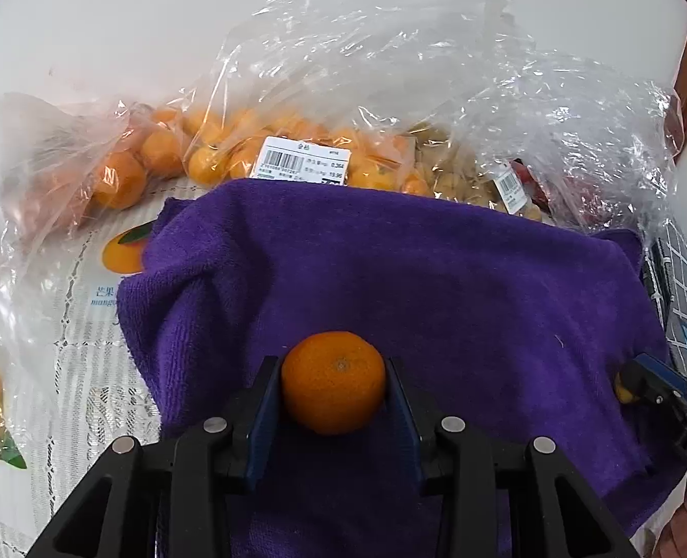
point (x=174, y=335) distance to camera - 99 mm
estimated 3D distance, point (x=101, y=281) to point (x=265, y=433) - 136 mm
which farther point (x=404, y=212) or the orange at (x=333, y=380) - point (x=404, y=212)
point (x=440, y=382) or point (x=531, y=123) nearer camera - point (x=440, y=382)
more distant of point (x=347, y=431) / point (x=101, y=281) - point (x=101, y=281)
